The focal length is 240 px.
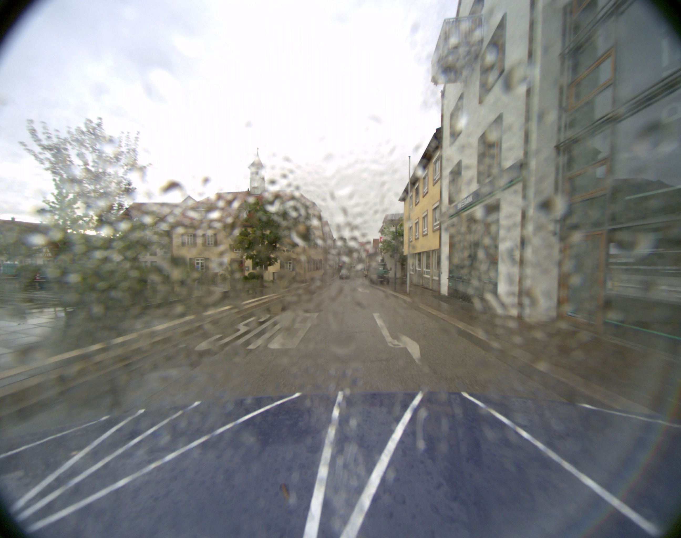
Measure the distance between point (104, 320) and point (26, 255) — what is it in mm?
36472

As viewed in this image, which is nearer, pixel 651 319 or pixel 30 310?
pixel 651 319

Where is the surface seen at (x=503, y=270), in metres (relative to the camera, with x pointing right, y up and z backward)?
(5.19, 0.03, -7.69)

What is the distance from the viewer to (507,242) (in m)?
7.43

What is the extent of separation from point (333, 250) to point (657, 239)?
73.6 metres

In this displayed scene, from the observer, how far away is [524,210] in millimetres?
6515

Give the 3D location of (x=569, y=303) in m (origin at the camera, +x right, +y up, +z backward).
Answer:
(5.91, -0.82, -6.21)

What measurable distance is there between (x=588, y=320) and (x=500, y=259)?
262 centimetres

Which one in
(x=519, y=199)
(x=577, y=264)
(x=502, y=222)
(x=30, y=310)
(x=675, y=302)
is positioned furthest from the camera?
(x=30, y=310)

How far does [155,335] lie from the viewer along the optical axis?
5977 millimetres

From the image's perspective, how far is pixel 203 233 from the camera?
96.0 feet

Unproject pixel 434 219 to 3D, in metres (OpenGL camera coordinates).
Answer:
(6.59, 3.71, -17.09)

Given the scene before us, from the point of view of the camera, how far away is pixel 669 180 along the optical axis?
13.5 feet

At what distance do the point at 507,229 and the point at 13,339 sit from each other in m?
13.0

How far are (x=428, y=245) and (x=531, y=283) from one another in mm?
12365

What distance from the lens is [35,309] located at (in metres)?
8.61

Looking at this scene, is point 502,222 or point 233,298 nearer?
point 502,222

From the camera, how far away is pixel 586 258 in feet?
20.1

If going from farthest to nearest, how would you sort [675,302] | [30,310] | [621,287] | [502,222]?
[30,310], [502,222], [621,287], [675,302]

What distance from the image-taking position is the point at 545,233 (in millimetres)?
6207

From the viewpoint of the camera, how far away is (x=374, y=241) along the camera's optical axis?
73.1 metres

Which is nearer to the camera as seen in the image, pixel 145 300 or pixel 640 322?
pixel 640 322

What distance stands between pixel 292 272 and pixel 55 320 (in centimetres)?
2161
